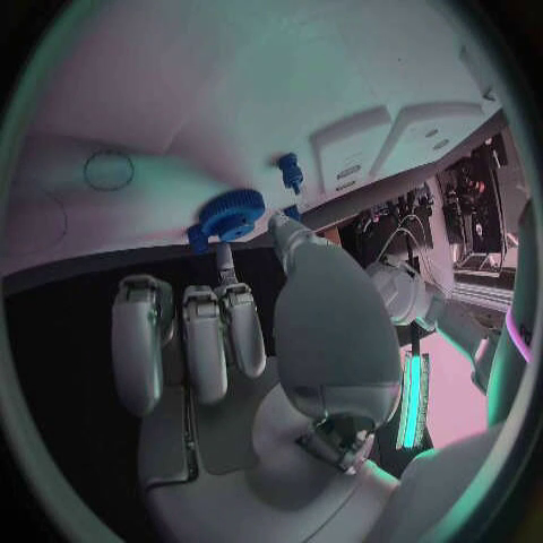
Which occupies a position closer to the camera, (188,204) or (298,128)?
(298,128)

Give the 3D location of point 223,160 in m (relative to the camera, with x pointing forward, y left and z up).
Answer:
(0.075, 0.024, 0.050)

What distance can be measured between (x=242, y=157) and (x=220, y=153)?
1.5 centimetres

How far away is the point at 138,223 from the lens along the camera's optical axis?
8.7 centimetres

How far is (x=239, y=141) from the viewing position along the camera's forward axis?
2.61 inches

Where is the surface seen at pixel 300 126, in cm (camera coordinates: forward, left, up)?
(6.7, -1.8, 6.3)

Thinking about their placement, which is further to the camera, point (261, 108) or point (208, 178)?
point (208, 178)

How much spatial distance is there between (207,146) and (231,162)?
0.067 ft

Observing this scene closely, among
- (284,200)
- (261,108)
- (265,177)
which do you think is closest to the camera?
(261,108)

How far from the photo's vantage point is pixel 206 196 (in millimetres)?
102

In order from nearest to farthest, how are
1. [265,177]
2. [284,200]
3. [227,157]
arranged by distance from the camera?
[227,157]
[265,177]
[284,200]

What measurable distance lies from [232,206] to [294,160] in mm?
52

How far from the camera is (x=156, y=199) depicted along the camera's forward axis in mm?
77

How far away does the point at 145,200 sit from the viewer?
0.071m

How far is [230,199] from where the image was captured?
0.359 feet

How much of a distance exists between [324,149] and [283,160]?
28 millimetres

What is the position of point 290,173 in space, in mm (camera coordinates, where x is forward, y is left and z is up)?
(93, -15, 52)

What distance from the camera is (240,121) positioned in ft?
0.178

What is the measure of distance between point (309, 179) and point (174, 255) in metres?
0.219

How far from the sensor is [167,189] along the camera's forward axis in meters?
0.075

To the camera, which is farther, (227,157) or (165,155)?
(227,157)

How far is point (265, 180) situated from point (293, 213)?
87 millimetres

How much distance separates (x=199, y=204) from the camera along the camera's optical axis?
0.108m
